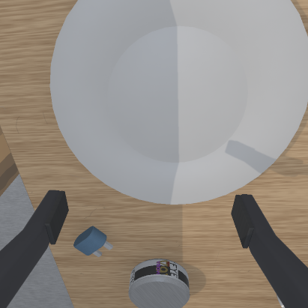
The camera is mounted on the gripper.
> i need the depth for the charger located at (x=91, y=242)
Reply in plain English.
I'd estimate 317 millimeters.
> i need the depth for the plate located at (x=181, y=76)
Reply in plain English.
I'd estimate 228 millimeters.
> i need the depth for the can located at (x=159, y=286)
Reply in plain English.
I'd estimate 335 millimeters.
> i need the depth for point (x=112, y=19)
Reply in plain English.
I'd estimate 201 millimeters.
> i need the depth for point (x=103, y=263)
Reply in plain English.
I'd estimate 369 millimeters.
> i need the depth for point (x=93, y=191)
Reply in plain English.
I'd estimate 302 millimeters.
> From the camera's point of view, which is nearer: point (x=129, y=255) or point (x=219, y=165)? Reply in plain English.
Pretty sure it's point (x=219, y=165).
